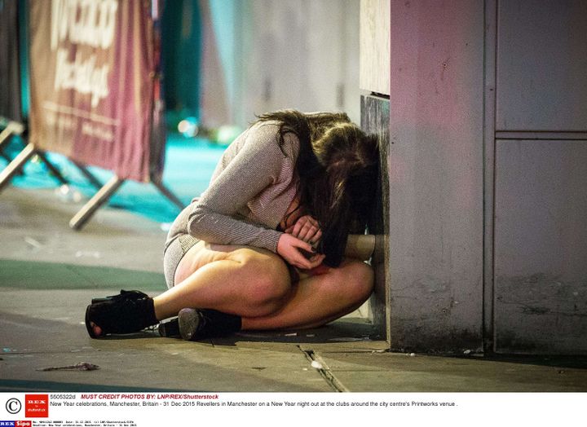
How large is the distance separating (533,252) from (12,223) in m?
7.99

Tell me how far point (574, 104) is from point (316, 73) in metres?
12.1

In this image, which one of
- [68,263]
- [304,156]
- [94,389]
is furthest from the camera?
[68,263]

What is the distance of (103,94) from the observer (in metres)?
14.9

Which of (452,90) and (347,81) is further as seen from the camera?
(347,81)

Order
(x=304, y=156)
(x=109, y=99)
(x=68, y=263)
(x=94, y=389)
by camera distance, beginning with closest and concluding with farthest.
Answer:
(x=94, y=389)
(x=304, y=156)
(x=68, y=263)
(x=109, y=99)

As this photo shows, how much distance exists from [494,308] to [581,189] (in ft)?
1.85

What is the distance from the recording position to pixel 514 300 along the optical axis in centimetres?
791

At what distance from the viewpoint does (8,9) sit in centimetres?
1845

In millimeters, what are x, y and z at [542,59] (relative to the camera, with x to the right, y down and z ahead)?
(918, -570, 7754)

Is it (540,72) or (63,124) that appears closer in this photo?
(540,72)

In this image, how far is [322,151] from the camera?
814 cm

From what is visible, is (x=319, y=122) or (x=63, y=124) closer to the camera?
(x=319, y=122)

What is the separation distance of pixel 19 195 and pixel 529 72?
37.8 feet

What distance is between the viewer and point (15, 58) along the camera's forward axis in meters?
18.3

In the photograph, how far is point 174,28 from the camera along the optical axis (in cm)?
3161

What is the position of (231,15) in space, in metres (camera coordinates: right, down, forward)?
(-0.83, -2.69, 28.45)

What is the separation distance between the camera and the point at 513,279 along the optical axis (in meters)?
7.89

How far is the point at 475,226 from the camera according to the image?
25.8 ft

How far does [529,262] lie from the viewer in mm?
7879

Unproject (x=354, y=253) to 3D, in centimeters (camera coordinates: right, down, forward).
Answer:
(26, 17, 885)

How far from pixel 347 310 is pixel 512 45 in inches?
61.9

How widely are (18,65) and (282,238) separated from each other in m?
10.5
